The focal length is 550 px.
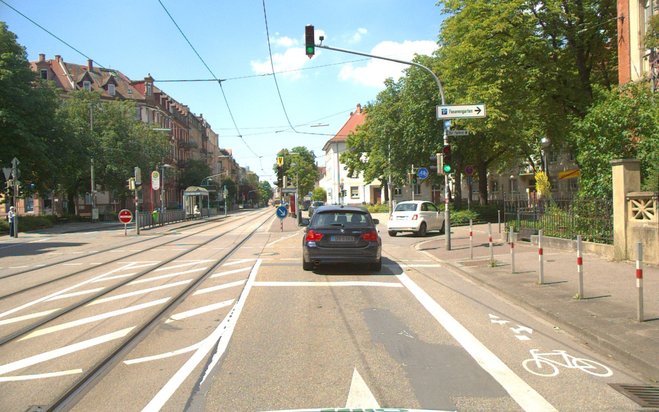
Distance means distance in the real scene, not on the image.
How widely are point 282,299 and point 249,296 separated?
606 mm

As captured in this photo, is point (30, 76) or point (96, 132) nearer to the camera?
point (30, 76)

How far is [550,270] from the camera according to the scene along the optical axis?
10906 millimetres

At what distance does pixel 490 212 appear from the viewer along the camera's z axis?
36.5 meters

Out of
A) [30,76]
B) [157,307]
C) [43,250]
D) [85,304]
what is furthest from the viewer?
[30,76]

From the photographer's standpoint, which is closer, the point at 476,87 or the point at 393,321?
the point at 393,321

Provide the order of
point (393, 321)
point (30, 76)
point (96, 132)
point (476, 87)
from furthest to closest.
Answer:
1. point (96, 132)
2. point (30, 76)
3. point (476, 87)
4. point (393, 321)

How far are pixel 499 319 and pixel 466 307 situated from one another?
0.84 m

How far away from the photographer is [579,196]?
14.1 metres

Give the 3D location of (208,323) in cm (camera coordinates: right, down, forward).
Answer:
(-158, 143, 692)

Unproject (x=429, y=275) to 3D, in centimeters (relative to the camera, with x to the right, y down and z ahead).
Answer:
(194, 143, 1139)

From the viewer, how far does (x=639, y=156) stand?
1189cm

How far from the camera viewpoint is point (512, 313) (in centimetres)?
764

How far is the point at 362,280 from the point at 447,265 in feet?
11.8

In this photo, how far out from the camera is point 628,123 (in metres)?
12.6

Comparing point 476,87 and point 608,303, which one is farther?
point 476,87

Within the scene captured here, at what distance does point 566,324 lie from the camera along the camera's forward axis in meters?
6.98

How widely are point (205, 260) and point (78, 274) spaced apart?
10.3 feet

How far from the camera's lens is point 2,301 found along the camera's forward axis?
8952 millimetres

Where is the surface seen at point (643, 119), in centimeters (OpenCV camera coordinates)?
(677, -173, 1217)

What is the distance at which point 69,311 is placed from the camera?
7.94 metres

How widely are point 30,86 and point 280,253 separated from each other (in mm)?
30937

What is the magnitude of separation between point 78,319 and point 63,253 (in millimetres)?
12667
